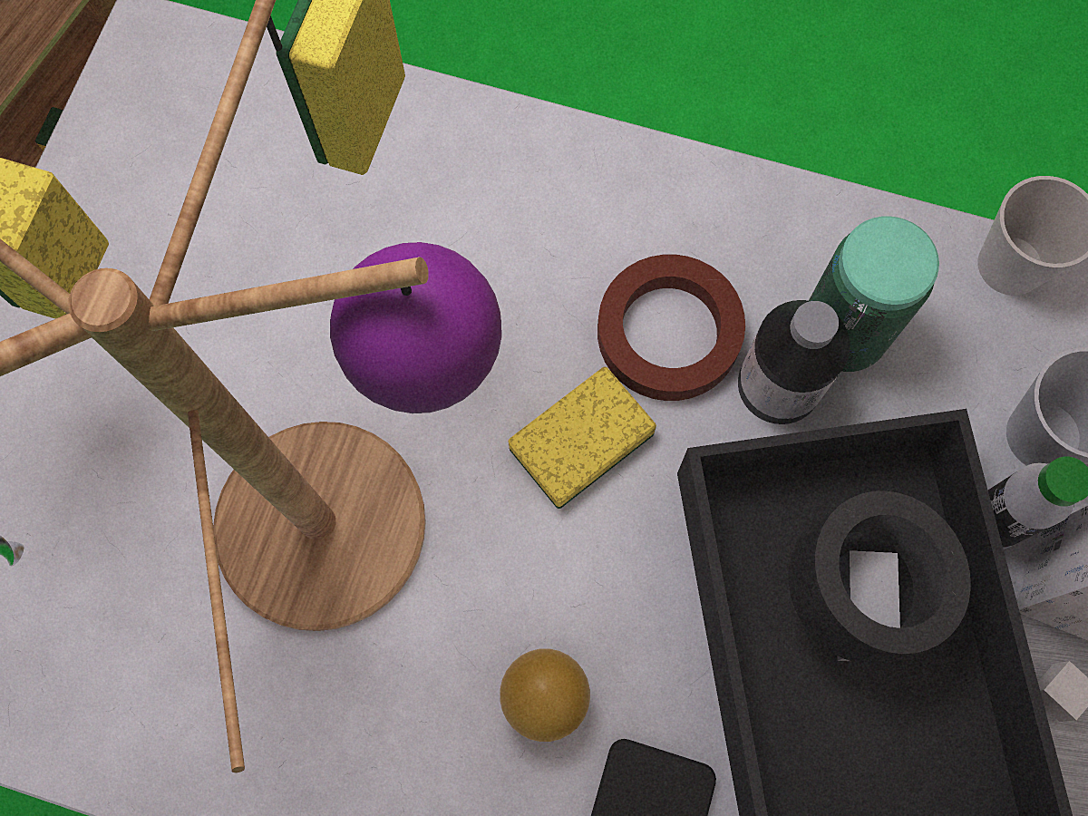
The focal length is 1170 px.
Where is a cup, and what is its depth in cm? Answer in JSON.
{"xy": [1038, 231], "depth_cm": 92.8}
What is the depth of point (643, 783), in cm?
82.2
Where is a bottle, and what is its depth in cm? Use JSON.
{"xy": [1037, 498], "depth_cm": 76.8}
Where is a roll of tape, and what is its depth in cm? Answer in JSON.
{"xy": [923, 560], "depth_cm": 80.8}
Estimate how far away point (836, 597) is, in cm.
76.1
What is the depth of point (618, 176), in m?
0.970
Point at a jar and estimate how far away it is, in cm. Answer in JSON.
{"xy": [878, 284], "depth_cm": 78.9}
